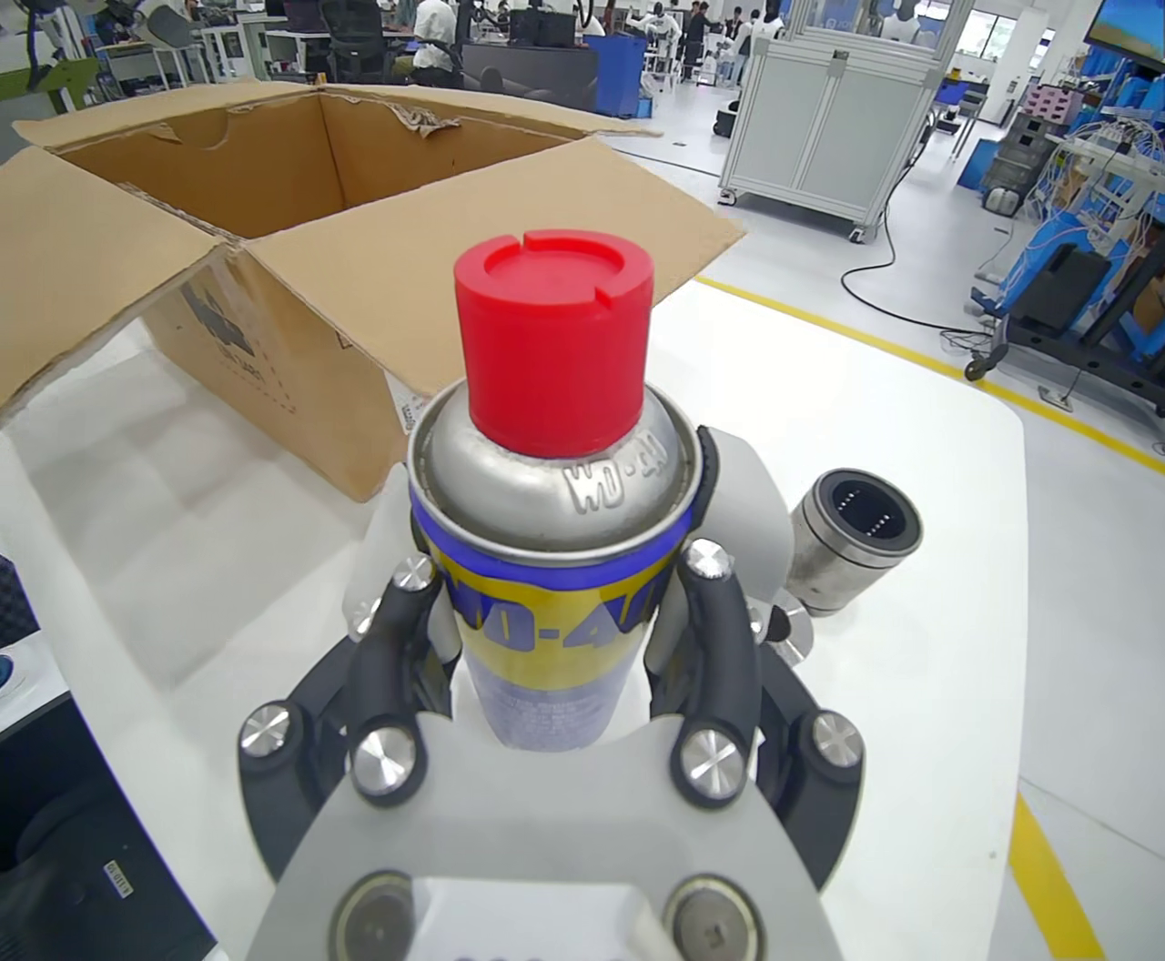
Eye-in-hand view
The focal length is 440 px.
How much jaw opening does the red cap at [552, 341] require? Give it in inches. 1.2 inches
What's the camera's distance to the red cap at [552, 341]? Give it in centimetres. 6.4 centimetres
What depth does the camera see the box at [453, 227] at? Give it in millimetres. 182 millimetres
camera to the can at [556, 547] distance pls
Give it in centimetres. 7.7 centimetres
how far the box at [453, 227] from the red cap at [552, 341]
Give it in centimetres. 15.1 centimetres
